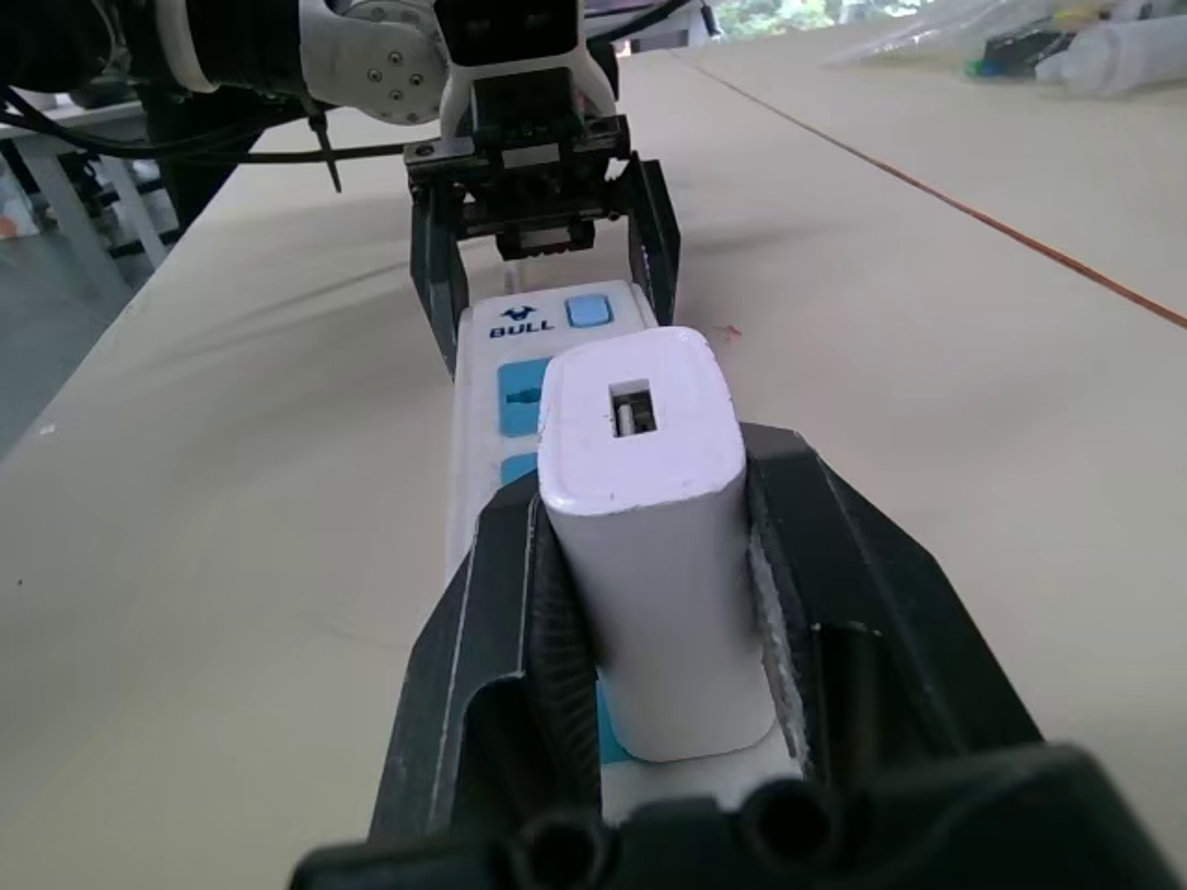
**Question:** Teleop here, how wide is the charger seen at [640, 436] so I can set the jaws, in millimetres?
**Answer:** 19 mm

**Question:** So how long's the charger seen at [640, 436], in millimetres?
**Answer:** 57 mm

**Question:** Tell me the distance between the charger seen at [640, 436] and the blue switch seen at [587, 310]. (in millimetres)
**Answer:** 131 mm

